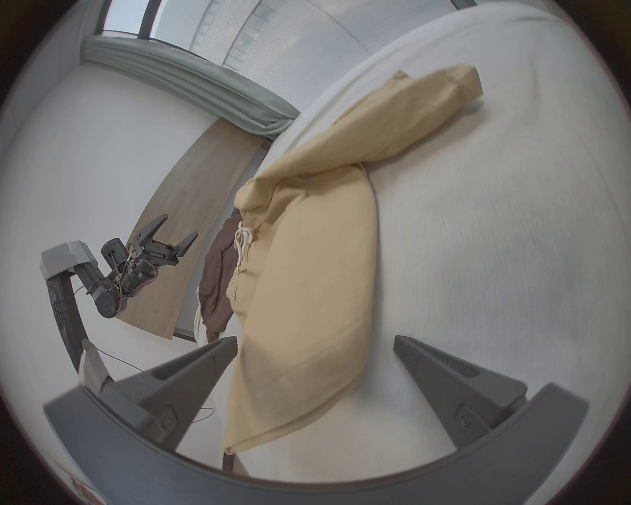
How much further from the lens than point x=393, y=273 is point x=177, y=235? Depth difference is 63.9 centimetres.
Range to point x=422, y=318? The camera is 7.6 centimetres from point x=422, y=318.
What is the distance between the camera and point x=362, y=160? Point x=362, y=160 sits about 15.1 centimetres away.
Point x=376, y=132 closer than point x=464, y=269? No
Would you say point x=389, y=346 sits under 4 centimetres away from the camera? No
